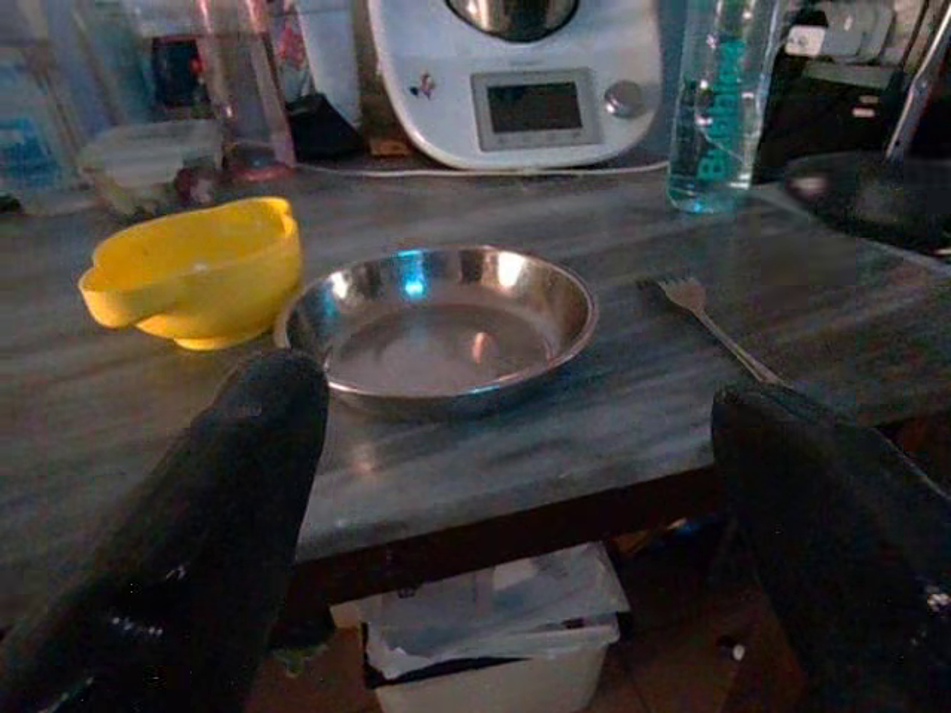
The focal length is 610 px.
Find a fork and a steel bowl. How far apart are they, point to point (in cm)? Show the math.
Fork: at (685, 290), depth: about 35.8 cm
Steel bowl: at (431, 333), depth: about 33.3 cm
Gap across the image: about 15.1 cm
Depth gap = 35.8 - 33.3 = 2.5 cm
Distance = sqrt(gap across the image^2 + depth gap^2) = sqrt(15.1^2 + 2.5^2) = 15.3 cm
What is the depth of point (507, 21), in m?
0.584
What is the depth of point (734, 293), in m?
0.369
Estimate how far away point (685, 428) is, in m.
0.261
